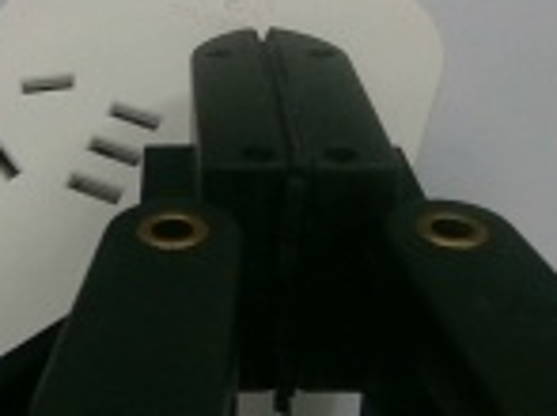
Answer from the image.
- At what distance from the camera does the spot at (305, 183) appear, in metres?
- Maybe 0.083 metres.
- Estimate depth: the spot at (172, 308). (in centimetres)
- Maybe 6.7 centimetres.
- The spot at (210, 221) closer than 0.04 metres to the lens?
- Nope.
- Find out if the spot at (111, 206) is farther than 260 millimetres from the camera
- Nope.
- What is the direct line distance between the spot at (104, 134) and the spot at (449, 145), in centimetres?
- It comes to 6.9 centimetres.
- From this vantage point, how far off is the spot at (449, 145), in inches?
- Maybe 6.1 inches.
